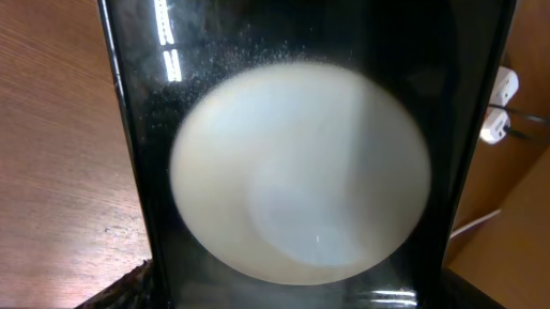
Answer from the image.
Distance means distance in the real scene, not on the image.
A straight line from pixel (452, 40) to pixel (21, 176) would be 314 millimeters long.
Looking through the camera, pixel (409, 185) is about 75 millimeters away.
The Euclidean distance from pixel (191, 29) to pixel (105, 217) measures 307 millimeters.
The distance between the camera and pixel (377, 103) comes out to 70 millimeters.
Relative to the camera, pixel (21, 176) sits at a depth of 278 millimeters.
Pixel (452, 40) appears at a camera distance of 64 millimeters.
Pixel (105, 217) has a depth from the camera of 328 millimeters.
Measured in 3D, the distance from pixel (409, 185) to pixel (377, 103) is 20 millimeters.
